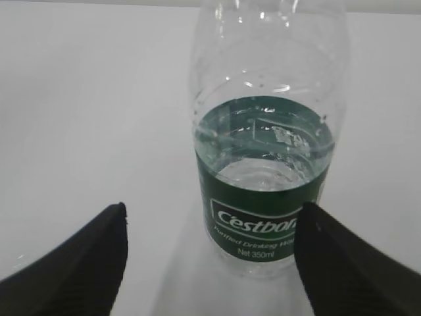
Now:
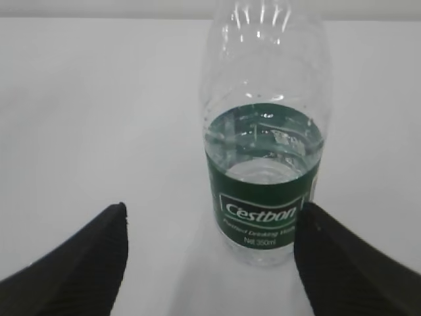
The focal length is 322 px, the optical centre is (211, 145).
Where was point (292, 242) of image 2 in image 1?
[292, 254]
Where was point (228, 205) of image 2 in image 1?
[220, 213]
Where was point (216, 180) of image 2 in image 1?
[206, 183]
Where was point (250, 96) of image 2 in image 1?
[250, 85]
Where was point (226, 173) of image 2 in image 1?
[219, 176]
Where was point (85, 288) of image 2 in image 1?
on the gripper
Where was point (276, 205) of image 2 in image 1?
[276, 215]
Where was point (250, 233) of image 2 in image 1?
[245, 244]
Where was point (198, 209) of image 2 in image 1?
[187, 209]
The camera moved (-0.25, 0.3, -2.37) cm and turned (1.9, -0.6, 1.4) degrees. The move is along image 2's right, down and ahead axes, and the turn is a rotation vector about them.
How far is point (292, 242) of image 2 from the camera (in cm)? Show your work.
Same point in image 1: (292, 254)
Lens distortion: small
Without the rotation = (292, 254) rotated by (-1.9, 0.6, -1.4) degrees = (299, 264)
Shift in y = 264 - 242 = 22 px
Pixels from centre = 264 - 145 = 119 px
Depth = (focal length × move down - pixels from centre × move ahead) / shift = (322 × 0.3 - 119 × (-2.37)) / 22 = (96.6 - (-282.03)) / 22 = 378.63 / 22 = 17.2 cm
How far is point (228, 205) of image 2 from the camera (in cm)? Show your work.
Same point in image 1: (220, 213)
Lens distortion: small
Without the rotation = (220, 213) rotated by (-1.9, 0.6, -1.4) degrees = (225, 224)
Shift in y = 224 - 205 = 19 px
Pixels from centre = 224 - 145 = 79 px
Depth = (focal length × move down - pixels from centre × move ahead) / shift = (322 × 0.3 - 79 × (-2.37)) / 19 = (96.6 - (-187.23)) / 19 = 283.83 / 19 = 14.9 cm
